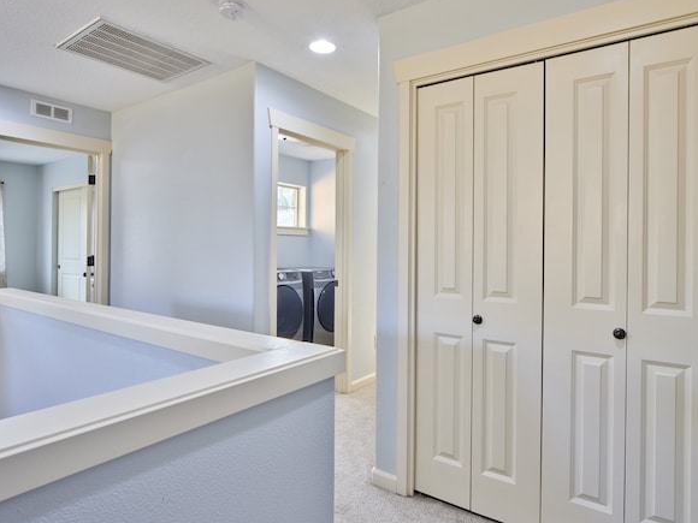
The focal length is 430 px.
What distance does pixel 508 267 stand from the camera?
1.76 m

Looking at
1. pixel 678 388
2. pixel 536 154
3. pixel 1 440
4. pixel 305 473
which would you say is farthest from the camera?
pixel 536 154

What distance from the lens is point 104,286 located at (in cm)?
372

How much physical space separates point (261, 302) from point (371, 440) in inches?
42.4

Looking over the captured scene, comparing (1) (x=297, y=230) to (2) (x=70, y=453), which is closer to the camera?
(2) (x=70, y=453)

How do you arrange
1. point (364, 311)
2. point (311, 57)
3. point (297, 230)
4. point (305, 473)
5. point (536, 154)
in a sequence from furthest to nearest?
1. point (297, 230)
2. point (364, 311)
3. point (311, 57)
4. point (536, 154)
5. point (305, 473)

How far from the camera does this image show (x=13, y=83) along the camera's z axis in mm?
3145

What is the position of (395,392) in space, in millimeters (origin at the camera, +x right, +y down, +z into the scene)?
(223, 626, 2048)

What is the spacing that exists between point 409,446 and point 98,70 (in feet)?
9.79

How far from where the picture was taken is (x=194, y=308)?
9.85 feet

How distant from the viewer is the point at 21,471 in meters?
0.63

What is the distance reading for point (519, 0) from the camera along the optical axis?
1712mm

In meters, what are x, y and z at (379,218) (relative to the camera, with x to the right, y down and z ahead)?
(0.15, -0.21, 2.09)

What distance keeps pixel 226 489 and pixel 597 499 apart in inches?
55.4

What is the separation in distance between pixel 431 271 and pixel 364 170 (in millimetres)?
1824

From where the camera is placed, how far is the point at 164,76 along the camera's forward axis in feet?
9.57

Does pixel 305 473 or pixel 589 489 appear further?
pixel 589 489

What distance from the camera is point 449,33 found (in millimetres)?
1888

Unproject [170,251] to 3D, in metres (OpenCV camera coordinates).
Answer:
(-1.31, -0.07, 3.21)

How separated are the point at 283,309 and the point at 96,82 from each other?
2.24 meters

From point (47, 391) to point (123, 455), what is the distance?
1513 millimetres

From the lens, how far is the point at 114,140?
373cm

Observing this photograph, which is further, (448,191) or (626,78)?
(448,191)
